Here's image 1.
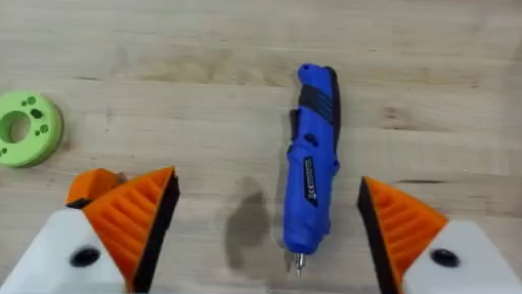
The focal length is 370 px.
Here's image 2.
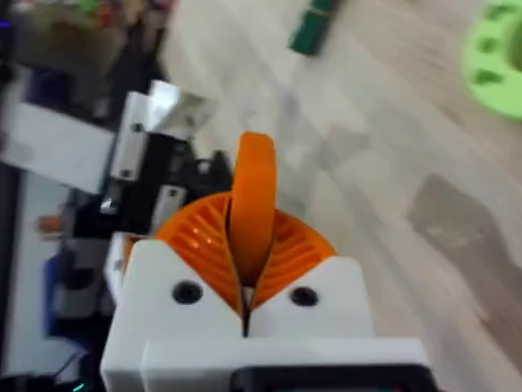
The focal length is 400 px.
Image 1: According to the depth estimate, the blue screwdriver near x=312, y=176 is 37.8 cm from the camera.
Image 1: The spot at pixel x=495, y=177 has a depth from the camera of 41.7 cm.
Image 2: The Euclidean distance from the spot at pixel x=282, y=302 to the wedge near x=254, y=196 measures 4.9 cm.
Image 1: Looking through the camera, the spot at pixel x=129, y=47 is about 46.1 cm away.
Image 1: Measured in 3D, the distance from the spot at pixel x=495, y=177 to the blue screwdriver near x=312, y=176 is 21.1 cm.
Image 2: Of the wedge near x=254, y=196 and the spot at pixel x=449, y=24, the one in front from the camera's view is the wedge near x=254, y=196.
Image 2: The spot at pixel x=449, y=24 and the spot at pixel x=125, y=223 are 29.9 cm apart.
